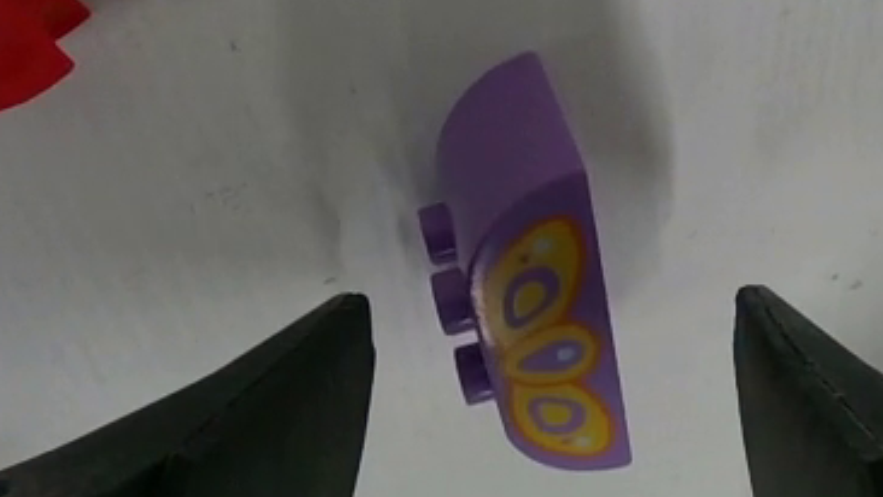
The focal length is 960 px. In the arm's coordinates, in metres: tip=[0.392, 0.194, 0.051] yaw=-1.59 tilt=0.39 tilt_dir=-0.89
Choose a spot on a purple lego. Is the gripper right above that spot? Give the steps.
Purple lego: pixel (529, 290)
Where the gripper would land: (553, 311)
Error right in the image ≈ -0.005 m
Error up in the image ≈ 0.015 m
Image right, in the arm's axes = (cos(yaw), sin(yaw)) = (cos(-1.59), sin(-1.59)) = (-0.019, -1.000)
Image up, in the arm's axes = (-sin(yaw), cos(yaw)) = (1.000, -0.019)
Move = error right * image right + error up * image up = -0.005 * (-0.019, -1.000) + 0.015 * (1.000, -0.019) = (0.015, 0.005) m
Goal = tip + move = (0.392, 0.194) + (0.015, 0.005) = (0.407, 0.199) m
Distance to move = sqrt(0.015^2 + 0.005^2) = 0.016 m
Lined up (within 0.02 m)? 0.016 < 0.02, so yes
